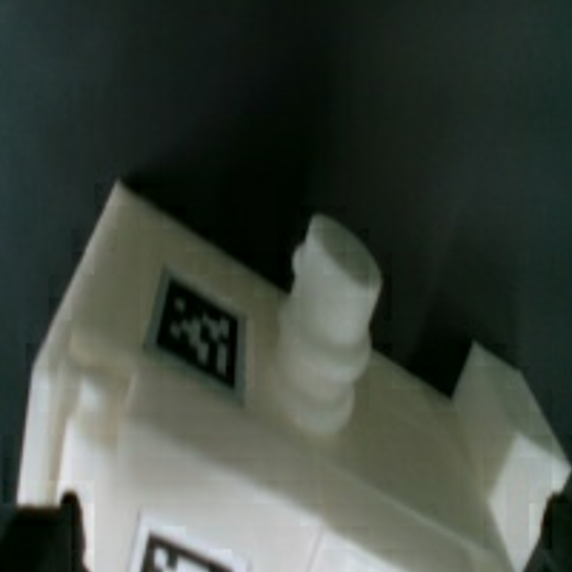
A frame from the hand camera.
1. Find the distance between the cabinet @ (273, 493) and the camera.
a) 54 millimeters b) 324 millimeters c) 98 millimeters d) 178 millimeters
c
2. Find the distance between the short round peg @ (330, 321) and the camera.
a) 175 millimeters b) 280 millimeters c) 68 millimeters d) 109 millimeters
d
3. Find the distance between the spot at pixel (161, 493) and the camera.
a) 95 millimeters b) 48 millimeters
a
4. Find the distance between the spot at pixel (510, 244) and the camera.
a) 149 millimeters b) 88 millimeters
a
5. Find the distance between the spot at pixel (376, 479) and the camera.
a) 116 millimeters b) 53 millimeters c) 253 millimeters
a
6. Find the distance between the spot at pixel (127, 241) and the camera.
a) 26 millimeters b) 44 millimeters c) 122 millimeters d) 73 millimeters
c
